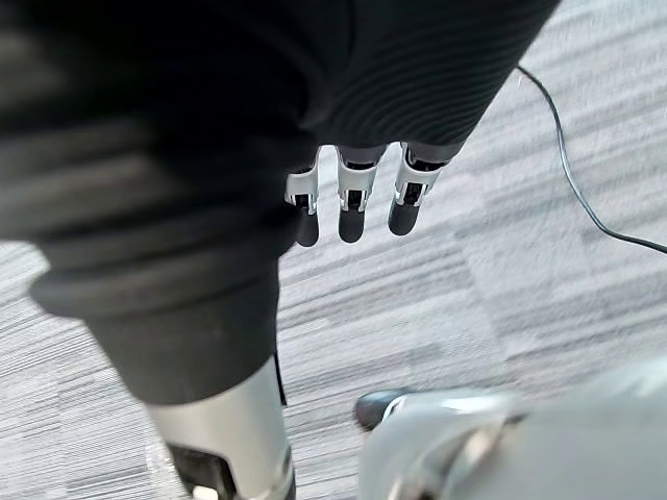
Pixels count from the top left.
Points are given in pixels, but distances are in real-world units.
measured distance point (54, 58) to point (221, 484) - 7.9 cm
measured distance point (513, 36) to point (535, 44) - 67.4 cm
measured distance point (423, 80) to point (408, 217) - 11.0 cm
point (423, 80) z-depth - 7.2 cm
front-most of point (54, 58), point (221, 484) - point (54, 58)
